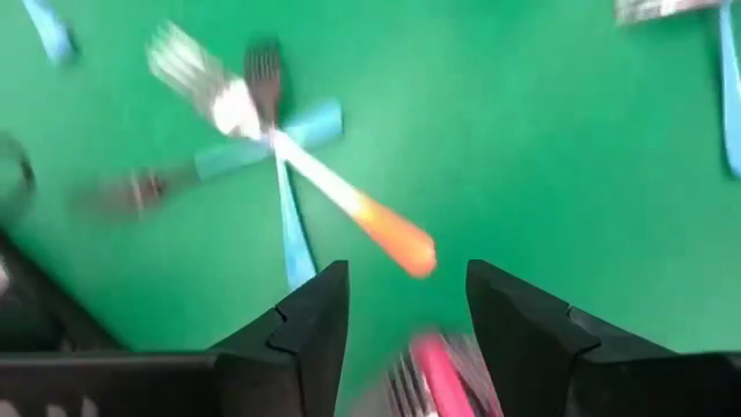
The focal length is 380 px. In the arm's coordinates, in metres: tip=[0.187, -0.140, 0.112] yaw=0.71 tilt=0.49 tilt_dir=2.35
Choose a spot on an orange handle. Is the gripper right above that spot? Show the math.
Orange handle: pixel (402, 239)
Where the gripper would land: (399, 272)
Gap right in the picture ≈ 0.001 m
Gap up in the picture ≈ 0.020 m
Picture right, in the arm's axes = (cos(yaw), sin(yaw)) = (cos(0.71), sin(0.71)) = (0.758, 0.652)
Picture up, in the arm's axes = (-sin(yaw), cos(yaw)) = (-0.652, 0.758)
Move = gap right · picture right + gap up · picture up = 0.001 · (0.758, 0.652) + 0.020 · (-0.652, 0.758) = (-0.012, 0.016) m
New position = tip + move = (0.187, -0.140) + (-0.012, 0.016) = (0.175, -0.124) m
Distance to move = √((-0.012)² + 0.016²) = 0.02000 m
Lined up (within 0.02 m)? 0.02000 ≥ 0.02, so no
